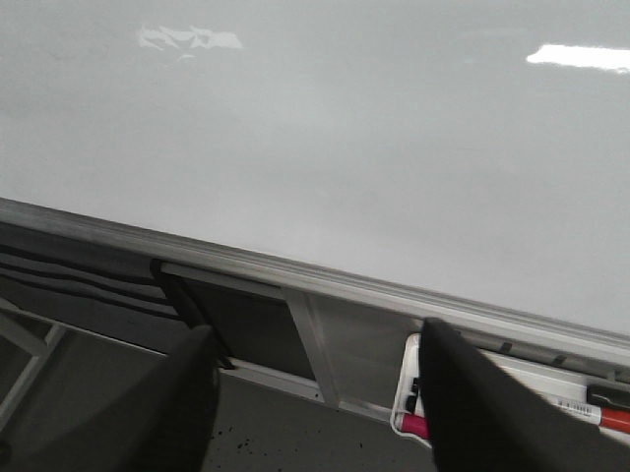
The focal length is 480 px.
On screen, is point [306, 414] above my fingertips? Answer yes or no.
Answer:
No.
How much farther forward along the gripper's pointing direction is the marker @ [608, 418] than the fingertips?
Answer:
Approx. 0.197 m.
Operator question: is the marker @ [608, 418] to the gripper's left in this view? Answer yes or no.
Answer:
No.
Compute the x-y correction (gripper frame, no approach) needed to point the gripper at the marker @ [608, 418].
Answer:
0.226 m right; 0.200 m down.
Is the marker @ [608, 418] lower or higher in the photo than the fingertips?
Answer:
Lower.
